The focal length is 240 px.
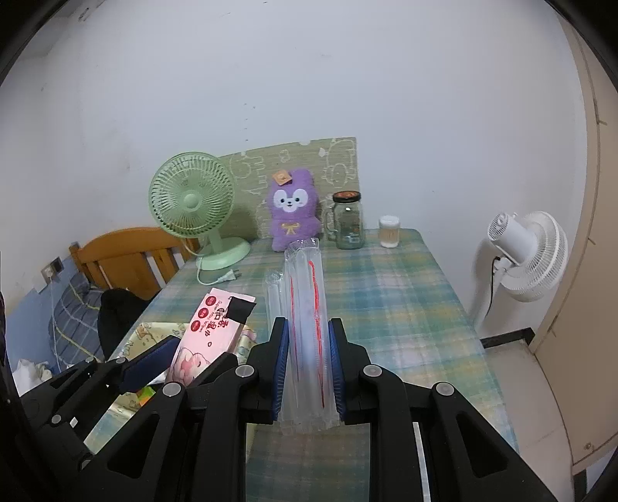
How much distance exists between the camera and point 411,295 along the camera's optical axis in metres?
0.425

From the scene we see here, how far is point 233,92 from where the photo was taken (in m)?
0.517

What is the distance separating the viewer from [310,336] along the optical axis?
0.112 metres

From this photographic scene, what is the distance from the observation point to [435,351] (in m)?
0.306

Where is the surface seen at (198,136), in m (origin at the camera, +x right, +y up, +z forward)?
(-0.329, 0.393, 0.590)

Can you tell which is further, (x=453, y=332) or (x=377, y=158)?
(x=377, y=158)

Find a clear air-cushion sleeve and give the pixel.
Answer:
[307,309]

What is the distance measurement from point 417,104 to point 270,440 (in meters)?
0.787

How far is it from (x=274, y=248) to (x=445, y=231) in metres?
0.539

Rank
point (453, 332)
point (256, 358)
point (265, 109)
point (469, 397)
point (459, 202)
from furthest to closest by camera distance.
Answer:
point (459, 202) → point (265, 109) → point (453, 332) → point (469, 397) → point (256, 358)

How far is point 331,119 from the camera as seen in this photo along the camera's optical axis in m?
0.548

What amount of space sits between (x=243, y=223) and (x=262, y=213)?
0.073 m

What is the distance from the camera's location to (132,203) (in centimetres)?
71.4

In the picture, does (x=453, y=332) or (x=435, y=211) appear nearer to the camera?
(x=453, y=332)

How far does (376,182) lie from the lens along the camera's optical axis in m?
0.628

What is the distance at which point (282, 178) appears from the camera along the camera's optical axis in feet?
2.009

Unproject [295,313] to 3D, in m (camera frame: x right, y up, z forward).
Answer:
(-0.006, -0.024, 0.120)

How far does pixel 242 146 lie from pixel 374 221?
1.473ft
